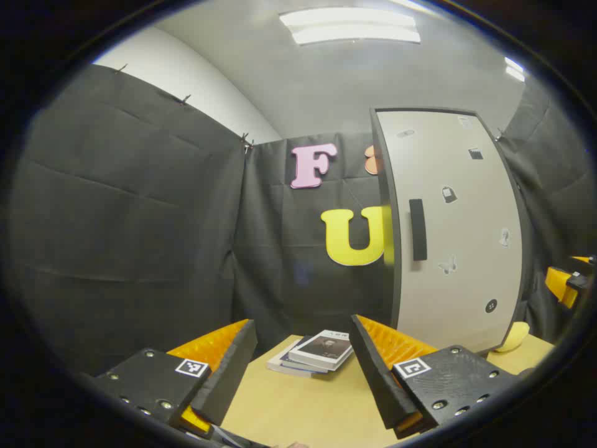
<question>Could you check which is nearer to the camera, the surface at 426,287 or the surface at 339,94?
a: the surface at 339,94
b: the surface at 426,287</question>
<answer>b</answer>
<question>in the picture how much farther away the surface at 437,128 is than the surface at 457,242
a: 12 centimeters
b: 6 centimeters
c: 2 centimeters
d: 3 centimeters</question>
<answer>b</answer>
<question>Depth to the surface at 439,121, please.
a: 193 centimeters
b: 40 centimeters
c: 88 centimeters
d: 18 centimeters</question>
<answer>b</answer>
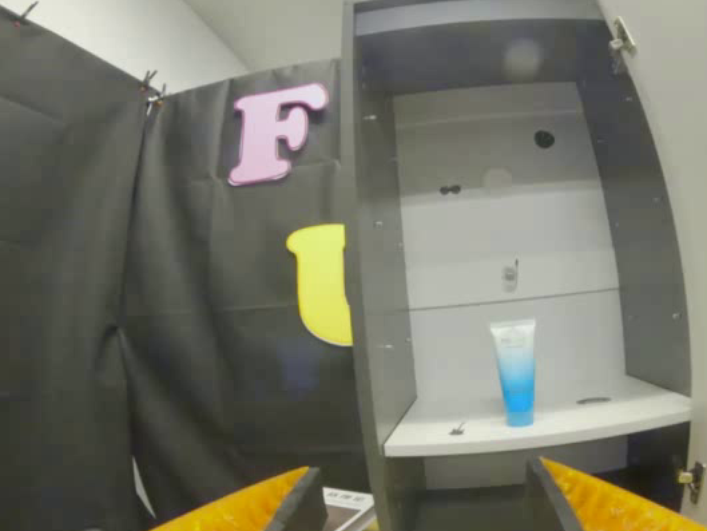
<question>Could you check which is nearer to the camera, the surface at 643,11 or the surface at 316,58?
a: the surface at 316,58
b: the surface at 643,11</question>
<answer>b</answer>
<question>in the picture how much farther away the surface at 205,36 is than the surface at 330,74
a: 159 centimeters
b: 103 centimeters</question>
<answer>b</answer>
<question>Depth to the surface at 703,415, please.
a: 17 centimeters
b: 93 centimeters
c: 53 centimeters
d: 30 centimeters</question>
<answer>d</answer>
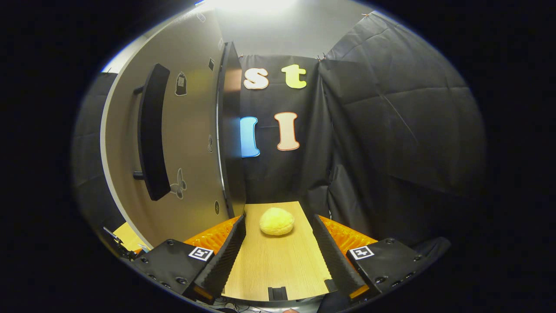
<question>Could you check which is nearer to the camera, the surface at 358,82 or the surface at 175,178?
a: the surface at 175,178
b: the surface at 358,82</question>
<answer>a</answer>
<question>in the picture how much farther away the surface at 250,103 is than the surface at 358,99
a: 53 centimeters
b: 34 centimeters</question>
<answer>b</answer>
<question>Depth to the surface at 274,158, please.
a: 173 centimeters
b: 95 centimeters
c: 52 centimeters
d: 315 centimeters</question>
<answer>b</answer>
